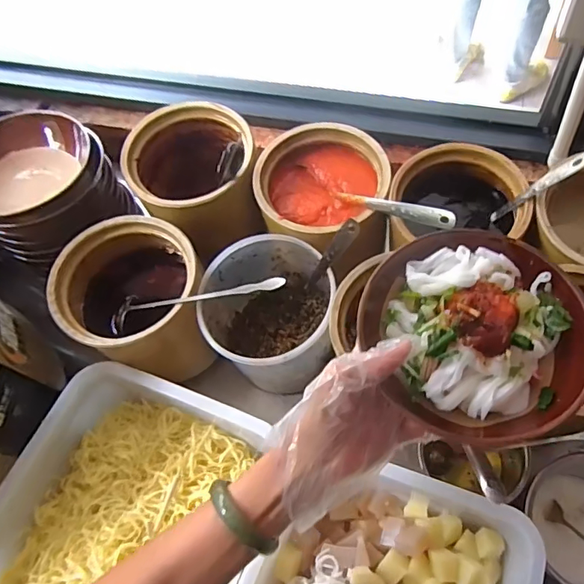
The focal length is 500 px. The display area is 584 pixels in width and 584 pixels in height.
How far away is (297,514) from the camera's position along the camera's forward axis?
1.091ft

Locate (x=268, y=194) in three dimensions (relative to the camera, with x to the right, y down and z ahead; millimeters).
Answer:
(-25, -120, 648)

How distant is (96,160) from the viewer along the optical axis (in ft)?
2.140

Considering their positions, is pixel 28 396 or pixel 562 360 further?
pixel 28 396

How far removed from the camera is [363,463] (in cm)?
35.0

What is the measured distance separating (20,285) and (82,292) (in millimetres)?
224

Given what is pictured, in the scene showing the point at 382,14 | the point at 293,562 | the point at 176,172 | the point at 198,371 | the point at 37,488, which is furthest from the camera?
the point at 382,14

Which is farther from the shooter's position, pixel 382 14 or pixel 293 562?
pixel 382 14

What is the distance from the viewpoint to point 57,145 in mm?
668

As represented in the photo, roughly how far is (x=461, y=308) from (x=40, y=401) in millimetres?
479

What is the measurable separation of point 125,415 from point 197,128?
0.390 meters

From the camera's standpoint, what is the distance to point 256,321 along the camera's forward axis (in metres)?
0.657

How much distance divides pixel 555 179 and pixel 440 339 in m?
0.275

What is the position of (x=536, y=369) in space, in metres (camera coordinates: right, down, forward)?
(0.197, 0.063, 0.372)

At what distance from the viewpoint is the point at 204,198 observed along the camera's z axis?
2.044 feet

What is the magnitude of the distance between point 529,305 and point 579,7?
1.055ft

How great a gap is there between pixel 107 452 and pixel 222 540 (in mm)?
301

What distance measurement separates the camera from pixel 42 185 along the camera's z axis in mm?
703

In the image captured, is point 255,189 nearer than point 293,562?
No

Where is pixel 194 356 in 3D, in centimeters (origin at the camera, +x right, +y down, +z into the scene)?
(-12.0, 8.5, 65.3)

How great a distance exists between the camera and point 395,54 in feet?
7.297

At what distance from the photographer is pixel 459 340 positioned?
0.355 metres

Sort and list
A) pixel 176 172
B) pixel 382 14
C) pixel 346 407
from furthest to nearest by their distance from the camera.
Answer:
pixel 382 14 > pixel 176 172 > pixel 346 407
